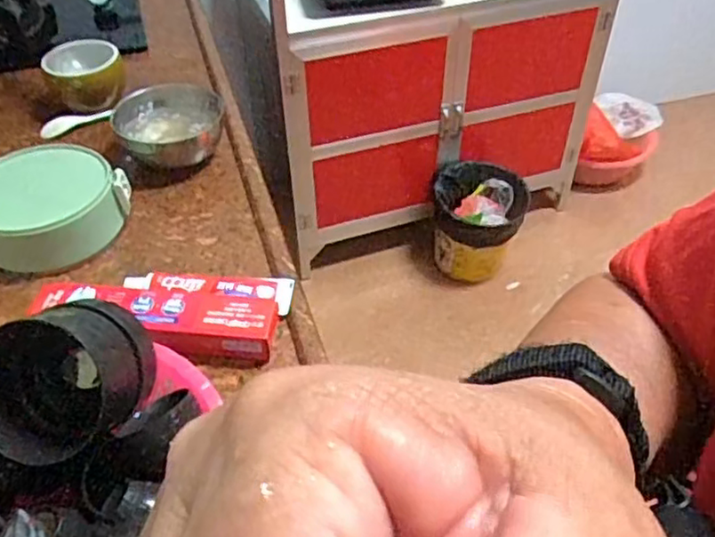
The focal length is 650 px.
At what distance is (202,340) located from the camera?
56.2cm

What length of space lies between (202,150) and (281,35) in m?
0.560

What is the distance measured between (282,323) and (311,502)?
1.716 feet

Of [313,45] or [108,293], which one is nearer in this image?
[108,293]

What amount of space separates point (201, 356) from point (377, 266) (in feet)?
3.603

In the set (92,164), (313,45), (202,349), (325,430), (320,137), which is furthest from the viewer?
(320,137)

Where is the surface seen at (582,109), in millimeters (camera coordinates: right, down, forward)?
(549, -388, 1597)

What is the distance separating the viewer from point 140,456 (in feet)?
1.385

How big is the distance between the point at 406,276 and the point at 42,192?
107.0cm

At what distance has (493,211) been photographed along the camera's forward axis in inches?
60.38

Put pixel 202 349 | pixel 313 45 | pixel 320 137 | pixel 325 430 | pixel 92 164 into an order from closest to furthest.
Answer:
pixel 325 430 → pixel 202 349 → pixel 92 164 → pixel 313 45 → pixel 320 137

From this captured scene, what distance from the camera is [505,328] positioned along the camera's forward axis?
4.908 ft

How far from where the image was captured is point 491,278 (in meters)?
1.602

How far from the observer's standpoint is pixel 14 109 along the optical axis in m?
0.880

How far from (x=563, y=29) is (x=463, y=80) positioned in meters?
0.240

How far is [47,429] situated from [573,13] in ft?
4.397

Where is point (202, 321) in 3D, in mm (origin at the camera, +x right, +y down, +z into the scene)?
(-134, 46, 563)

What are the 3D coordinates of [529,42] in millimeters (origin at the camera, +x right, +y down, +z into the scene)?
(373, -491, 1416)

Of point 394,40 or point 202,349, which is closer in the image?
point 202,349

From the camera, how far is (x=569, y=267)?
1.626 m

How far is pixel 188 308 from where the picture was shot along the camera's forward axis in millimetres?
573

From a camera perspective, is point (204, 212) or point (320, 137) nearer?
point (204, 212)

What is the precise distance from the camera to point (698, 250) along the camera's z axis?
0.763 ft
